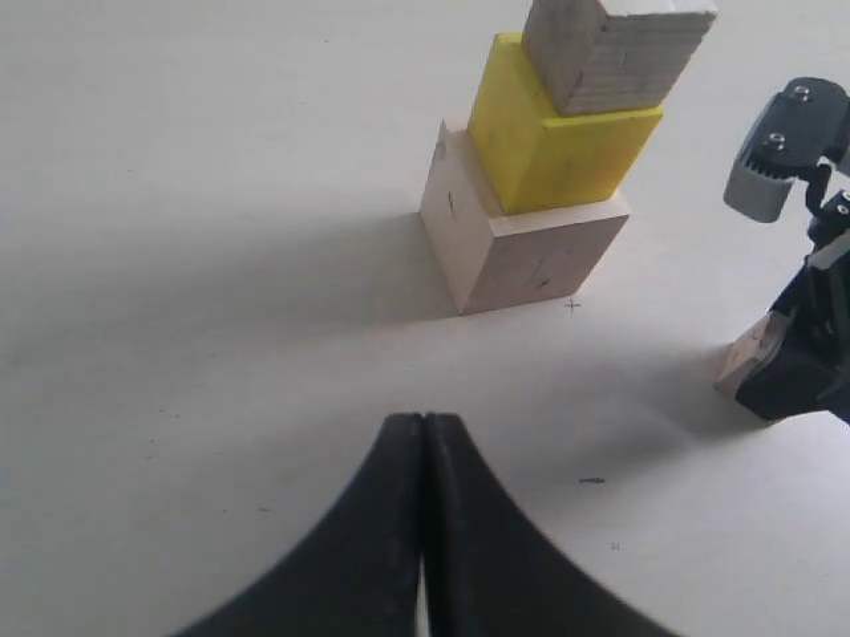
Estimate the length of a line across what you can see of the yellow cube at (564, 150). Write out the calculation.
Real size ≈ 8.2 cm
Edges: (474, 103), (622, 180)
Apparent size = √((622 − 474)² + (180 − 103)²) = 167 px
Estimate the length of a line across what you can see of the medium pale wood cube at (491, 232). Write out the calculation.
Real size ≈ 10.7 cm
Edges: (423, 203), (588, 274)
Apparent size = √((588 − 423)² + (274 − 203)²) = 180 px
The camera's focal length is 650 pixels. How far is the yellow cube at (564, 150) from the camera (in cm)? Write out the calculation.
Distance from the camera = focal length × real size ÷ apparent size = 650 × 8.2 ÷ 167 = 31.9 cm
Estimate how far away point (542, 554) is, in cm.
7.4
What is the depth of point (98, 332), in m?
0.33
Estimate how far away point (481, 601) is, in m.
0.06
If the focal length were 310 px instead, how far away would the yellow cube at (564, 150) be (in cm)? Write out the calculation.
Distance from the camera = focal length × real size ÷ apparent size = 310 × 8.2 ÷ 167 = 15.2 cm
